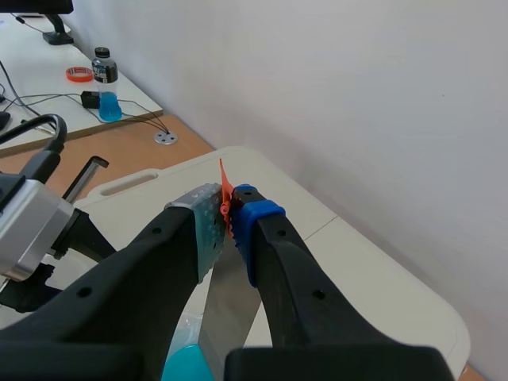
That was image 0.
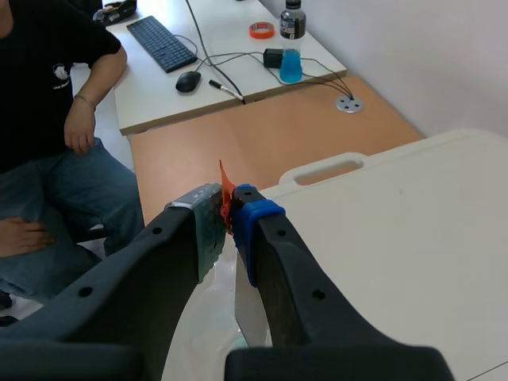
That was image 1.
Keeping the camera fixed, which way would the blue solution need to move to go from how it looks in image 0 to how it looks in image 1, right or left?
right
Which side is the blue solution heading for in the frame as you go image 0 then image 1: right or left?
right
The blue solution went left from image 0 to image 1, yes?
no
